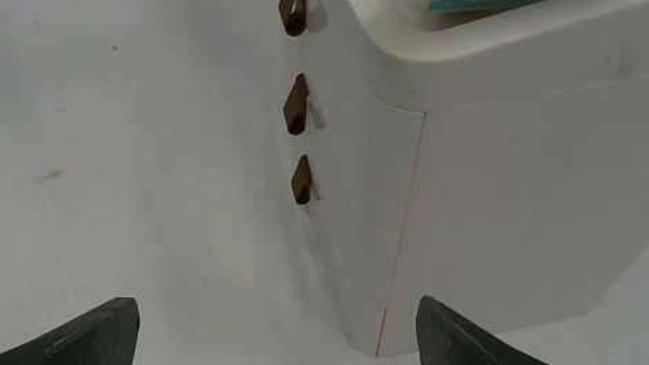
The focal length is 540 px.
The distance separating the box at x=519, y=148 from the fingertips is 135 mm.
